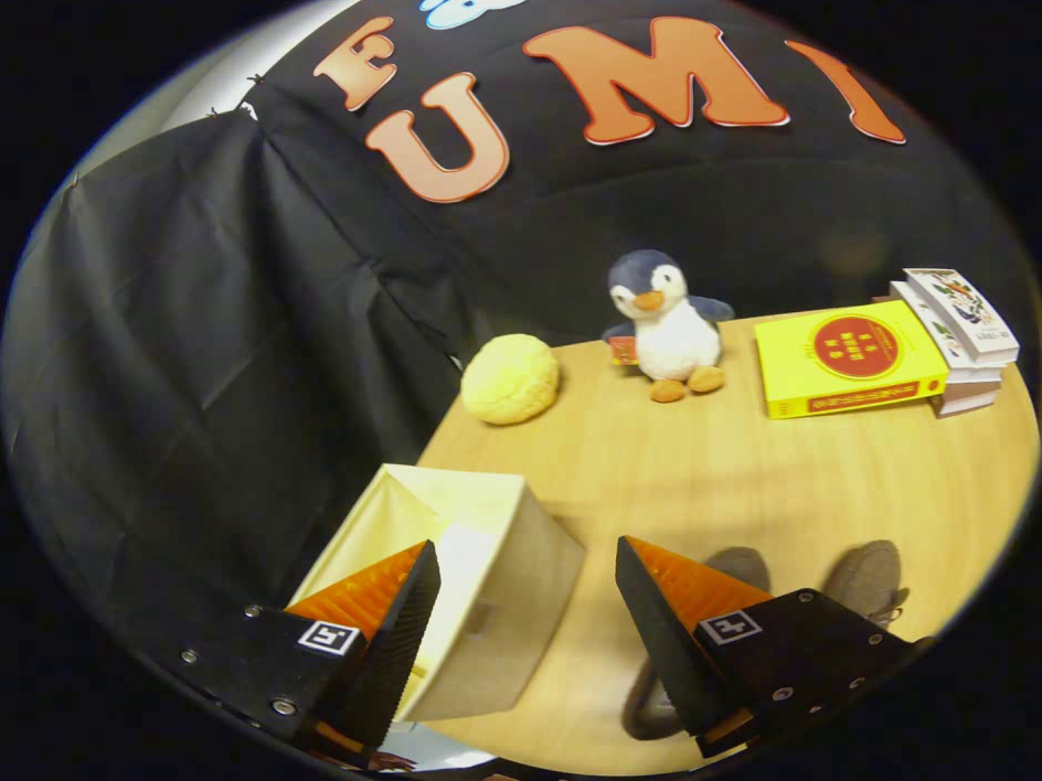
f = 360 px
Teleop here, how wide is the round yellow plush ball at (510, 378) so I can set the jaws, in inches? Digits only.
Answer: 5.8
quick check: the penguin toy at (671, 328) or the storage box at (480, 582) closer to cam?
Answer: storage box
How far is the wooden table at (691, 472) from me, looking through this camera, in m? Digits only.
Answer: 0.387
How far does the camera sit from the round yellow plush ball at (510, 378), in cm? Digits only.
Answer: 53.3
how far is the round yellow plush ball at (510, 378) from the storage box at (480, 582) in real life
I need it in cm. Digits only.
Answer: 36.5
